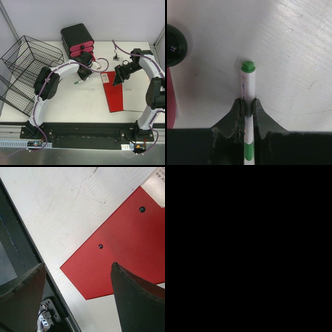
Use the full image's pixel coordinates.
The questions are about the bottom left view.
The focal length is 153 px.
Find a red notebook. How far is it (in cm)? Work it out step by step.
Location: (159, 239)
Edge pixels: (138, 187), (159, 283)
Apparent span = √((159 - 138)² + (283 - 187)²) = 98 px
Actual span ≈ 13.6 cm
Distance = focal length · actual span / apparent span = 153 · 13.6 / 98 = 21.2 cm
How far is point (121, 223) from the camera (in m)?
0.223
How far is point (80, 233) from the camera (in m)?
0.297
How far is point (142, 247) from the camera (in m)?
0.216
